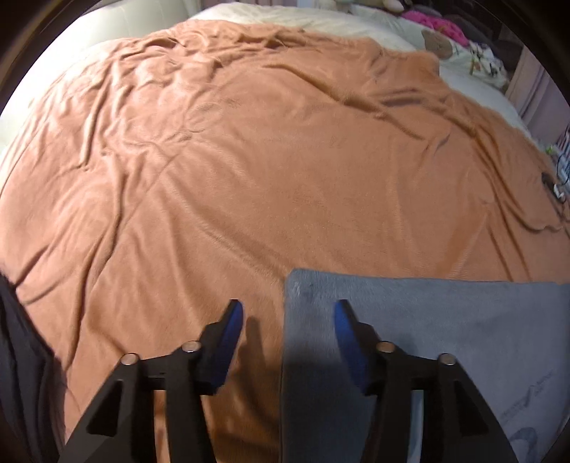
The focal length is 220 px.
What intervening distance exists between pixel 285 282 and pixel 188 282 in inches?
2.76

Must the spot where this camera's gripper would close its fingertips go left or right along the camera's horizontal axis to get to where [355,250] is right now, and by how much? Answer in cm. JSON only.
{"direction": "right", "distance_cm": 5.3}

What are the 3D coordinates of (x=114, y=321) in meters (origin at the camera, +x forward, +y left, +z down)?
(0.127, 0.135, 0.059)

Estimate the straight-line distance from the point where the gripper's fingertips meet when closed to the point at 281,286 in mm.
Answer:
19

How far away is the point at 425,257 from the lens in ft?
0.52

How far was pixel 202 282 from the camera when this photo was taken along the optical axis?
0.484ft

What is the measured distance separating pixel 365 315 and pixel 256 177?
5.75 inches

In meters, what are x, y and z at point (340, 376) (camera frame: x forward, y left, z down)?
(0.114, -0.033, 0.079)

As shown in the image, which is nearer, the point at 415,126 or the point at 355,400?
the point at 355,400

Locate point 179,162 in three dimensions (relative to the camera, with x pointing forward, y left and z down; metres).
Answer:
(0.204, 0.115, -0.091)

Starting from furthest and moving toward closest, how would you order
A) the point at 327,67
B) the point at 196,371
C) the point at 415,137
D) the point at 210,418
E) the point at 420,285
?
the point at 327,67, the point at 415,137, the point at 420,285, the point at 210,418, the point at 196,371

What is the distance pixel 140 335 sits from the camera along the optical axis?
12.5cm

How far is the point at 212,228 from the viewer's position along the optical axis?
168 millimetres

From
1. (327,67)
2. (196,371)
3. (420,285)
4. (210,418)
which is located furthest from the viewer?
(327,67)

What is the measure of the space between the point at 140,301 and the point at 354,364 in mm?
152

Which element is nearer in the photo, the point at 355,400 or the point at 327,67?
the point at 355,400

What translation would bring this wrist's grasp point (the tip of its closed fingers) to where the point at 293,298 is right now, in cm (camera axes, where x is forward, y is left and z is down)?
(0.9, -0.5, -0.2)

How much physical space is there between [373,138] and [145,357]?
0.978 ft

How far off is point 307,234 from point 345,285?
48 millimetres

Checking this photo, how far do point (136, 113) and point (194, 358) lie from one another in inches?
13.64

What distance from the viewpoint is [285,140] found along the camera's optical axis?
0.21 metres

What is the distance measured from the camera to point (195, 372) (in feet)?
0.21

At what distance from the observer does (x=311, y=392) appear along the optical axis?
110 mm

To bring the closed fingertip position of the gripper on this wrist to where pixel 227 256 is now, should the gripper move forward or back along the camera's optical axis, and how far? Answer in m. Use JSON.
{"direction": "forward", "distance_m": 0.027}

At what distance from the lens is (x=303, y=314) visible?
13.3cm

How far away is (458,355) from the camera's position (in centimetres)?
10.9
